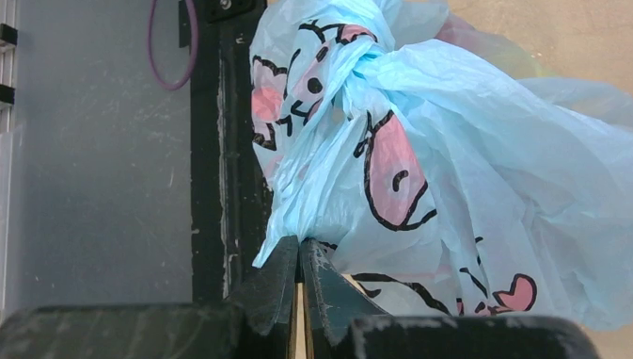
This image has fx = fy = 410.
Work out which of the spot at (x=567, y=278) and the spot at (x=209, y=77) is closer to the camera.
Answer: I'd say the spot at (x=567, y=278).
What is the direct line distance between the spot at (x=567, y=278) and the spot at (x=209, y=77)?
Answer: About 42.4 centimeters apart.
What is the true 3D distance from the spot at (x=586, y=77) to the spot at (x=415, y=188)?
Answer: Estimated: 27.2 centimeters.
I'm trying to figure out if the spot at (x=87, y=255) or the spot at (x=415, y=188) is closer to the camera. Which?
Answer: Pretty sure it's the spot at (x=415, y=188).
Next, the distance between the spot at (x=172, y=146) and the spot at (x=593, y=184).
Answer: Around 45.3 centimeters, point to point.
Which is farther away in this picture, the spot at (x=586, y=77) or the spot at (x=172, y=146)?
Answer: The spot at (x=172, y=146) is deeper.
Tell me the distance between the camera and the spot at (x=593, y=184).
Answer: I'd estimate 15.6 centimeters.
